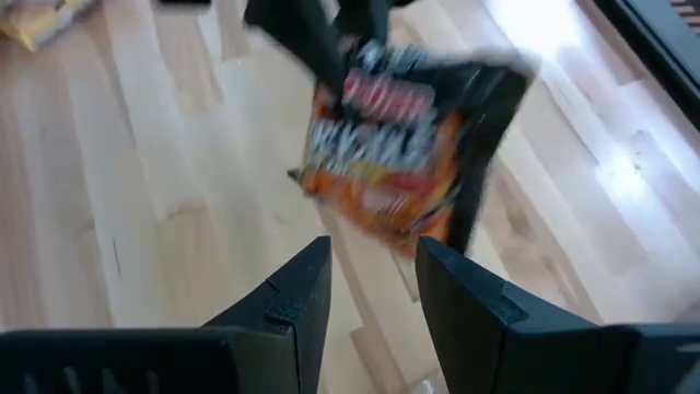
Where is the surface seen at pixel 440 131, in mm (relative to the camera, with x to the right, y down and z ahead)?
(41, -29, 158)

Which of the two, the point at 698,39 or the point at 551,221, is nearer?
the point at 551,221

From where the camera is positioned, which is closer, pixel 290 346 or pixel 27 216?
pixel 290 346

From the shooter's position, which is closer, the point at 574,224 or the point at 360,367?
the point at 360,367

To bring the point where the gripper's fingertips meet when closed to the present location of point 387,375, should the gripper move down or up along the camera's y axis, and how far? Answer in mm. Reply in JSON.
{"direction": "down", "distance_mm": 117}

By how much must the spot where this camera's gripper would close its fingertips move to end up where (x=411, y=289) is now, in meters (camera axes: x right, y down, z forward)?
(0.043, 0.057, 0.184)

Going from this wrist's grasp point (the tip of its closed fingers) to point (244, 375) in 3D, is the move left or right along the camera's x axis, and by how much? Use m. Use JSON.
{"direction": "left", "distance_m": 0.022}

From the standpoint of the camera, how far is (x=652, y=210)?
33.3cm

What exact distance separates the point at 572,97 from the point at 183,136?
394mm

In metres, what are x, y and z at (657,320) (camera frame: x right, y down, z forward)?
(0.263, 0.104, 0.298)

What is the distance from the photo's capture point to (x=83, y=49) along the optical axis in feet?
1.140

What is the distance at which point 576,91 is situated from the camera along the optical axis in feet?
1.233

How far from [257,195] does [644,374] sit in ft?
0.970

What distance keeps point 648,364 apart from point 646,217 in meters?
0.387

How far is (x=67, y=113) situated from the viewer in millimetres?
324

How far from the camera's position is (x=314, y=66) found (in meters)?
0.197

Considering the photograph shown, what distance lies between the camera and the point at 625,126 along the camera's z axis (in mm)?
365

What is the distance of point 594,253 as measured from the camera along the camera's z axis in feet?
1.033

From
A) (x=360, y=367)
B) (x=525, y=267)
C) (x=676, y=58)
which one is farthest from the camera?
(x=676, y=58)

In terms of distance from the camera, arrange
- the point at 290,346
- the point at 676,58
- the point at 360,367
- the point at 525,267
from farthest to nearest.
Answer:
1. the point at 676,58
2. the point at 525,267
3. the point at 360,367
4. the point at 290,346

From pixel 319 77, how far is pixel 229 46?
0.215m

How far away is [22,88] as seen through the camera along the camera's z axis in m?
0.329

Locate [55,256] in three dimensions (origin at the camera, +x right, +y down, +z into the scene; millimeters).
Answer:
(-232, 47, 280)

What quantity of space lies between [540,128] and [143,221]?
1.248 ft

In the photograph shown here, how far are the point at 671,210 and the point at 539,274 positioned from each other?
15.5cm

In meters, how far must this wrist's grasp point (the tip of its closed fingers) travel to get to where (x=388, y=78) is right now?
0.097

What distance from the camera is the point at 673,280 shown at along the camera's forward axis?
0.311m
